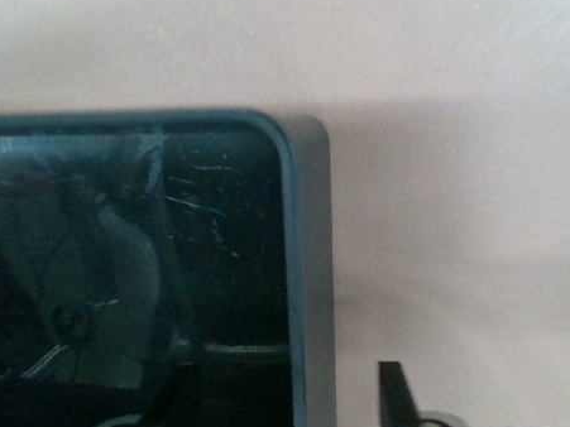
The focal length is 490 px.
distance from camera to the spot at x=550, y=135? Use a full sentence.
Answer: From where the picture was taken, the spot at x=550, y=135 is about 187 millimetres away.
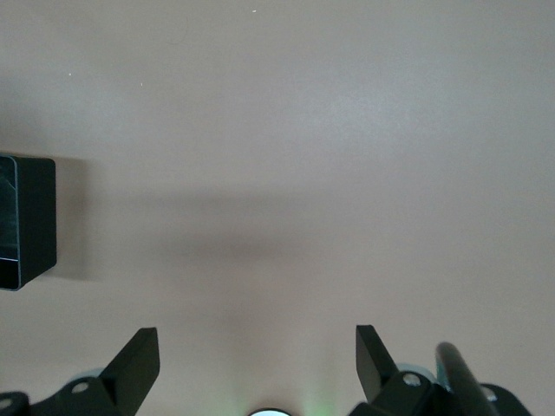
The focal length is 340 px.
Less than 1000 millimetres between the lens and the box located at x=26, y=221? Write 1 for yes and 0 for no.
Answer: 1
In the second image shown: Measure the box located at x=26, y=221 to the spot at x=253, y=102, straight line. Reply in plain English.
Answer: Straight-line distance, the box located at x=26, y=221 to the spot at x=253, y=102: 447 millimetres.
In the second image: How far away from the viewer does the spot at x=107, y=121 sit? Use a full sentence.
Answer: The spot at x=107, y=121 sits 624 millimetres from the camera.
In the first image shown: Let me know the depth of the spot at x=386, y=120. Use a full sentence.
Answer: Relative to the camera, the spot at x=386, y=120 sits at a depth of 203 millimetres.
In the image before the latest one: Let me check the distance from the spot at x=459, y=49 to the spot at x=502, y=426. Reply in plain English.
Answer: Straight-line distance, the spot at x=459, y=49 to the spot at x=502, y=426: 174 millimetres.
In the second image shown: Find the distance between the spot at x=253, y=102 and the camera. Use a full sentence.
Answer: Along the camera's viewing axis, the spot at x=253, y=102 is 597 millimetres out.
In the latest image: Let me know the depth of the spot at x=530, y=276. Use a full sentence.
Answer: The spot at x=530, y=276 lies at roughly 615 millimetres from the camera.
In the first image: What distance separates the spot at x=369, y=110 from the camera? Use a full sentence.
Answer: The camera sees the spot at x=369, y=110 at a depth of 204 millimetres.
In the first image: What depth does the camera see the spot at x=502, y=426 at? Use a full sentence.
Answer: The depth of the spot at x=502, y=426 is 225 millimetres.
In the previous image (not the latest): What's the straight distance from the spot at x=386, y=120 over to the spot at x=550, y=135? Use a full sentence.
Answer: The spot at x=386, y=120 and the spot at x=550, y=135 are 66 millimetres apart.
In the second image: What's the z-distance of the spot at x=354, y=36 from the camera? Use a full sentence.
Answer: The distance from the camera to the spot at x=354, y=36 is 564 millimetres.
